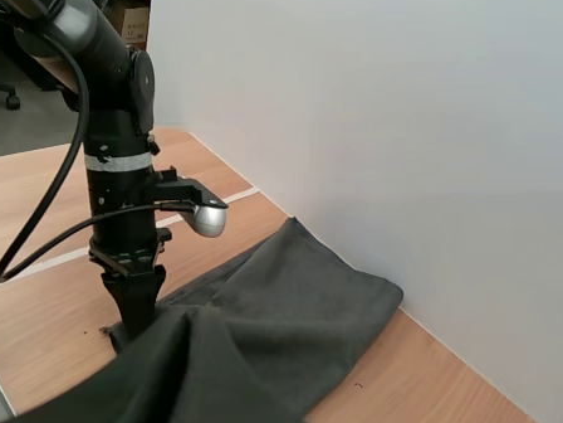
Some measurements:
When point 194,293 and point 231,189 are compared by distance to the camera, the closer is point 194,293.
